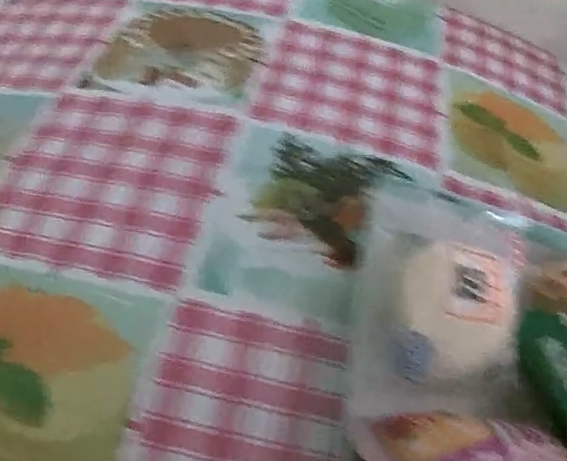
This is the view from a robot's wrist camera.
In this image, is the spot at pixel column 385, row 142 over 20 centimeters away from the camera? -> Yes.
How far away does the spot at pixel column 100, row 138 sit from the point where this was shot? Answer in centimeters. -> 26.4 centimeters, roughly.
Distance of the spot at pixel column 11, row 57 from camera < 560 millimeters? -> Yes.
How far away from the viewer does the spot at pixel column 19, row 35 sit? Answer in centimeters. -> Roughly 32.3 centimeters from the viewpoint.
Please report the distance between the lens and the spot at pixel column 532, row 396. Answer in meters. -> It's 0.179 meters away.
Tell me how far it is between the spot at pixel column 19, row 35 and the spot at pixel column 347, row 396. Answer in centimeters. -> It comes to 35.2 centimeters.
